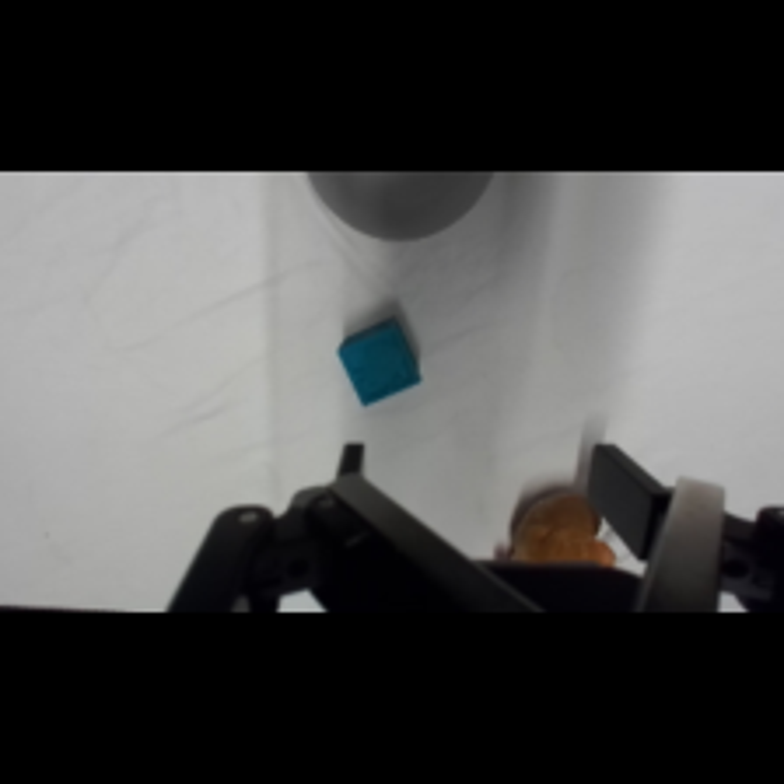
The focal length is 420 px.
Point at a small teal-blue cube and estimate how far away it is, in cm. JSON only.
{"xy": [379, 362], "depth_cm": 36.0}
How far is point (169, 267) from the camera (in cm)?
38.5
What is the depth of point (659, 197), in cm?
36.6
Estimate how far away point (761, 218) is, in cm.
37.0
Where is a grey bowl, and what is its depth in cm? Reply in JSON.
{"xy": [400, 197], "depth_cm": 36.2}
